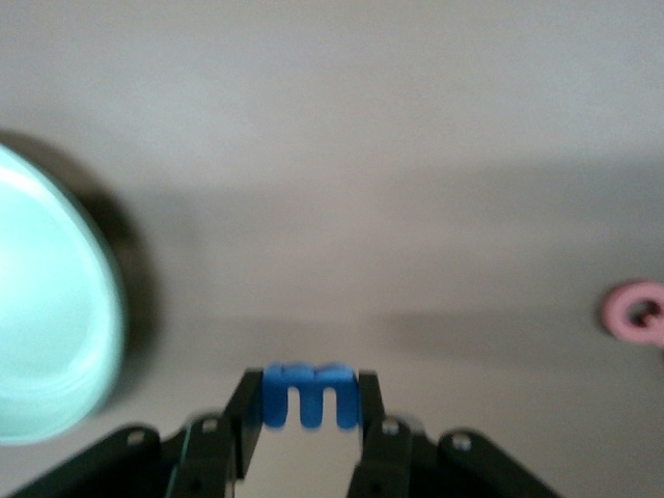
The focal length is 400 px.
(1) Depth of the green plate at pixel column 42, row 322 from the viewer? Tell me briefly.
Solution: The depth is 25.5 cm.
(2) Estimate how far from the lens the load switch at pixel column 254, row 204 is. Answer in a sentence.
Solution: I'd need a view that shows the load switch, and this one doesn't.
(3) distance from camera to the surface at column 263, row 189? Tell me briefly.
Solution: 22.1 cm or so.
